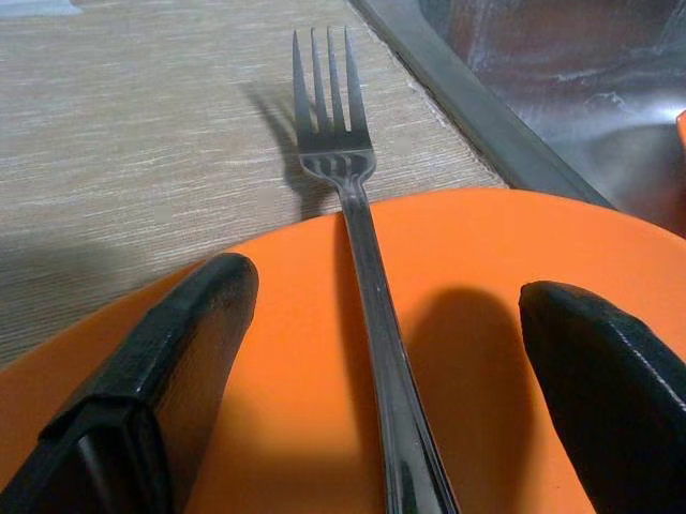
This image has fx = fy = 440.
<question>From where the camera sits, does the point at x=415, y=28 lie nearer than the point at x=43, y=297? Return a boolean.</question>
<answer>False</answer>
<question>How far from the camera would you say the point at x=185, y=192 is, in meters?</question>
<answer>0.15 m</answer>
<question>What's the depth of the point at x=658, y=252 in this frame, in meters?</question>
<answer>0.12 m</answer>
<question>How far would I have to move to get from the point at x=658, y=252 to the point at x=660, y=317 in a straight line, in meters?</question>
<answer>0.02 m</answer>
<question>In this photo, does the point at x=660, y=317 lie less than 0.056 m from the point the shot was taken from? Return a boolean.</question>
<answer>False</answer>
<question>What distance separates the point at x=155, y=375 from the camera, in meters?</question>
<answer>0.06 m</answer>
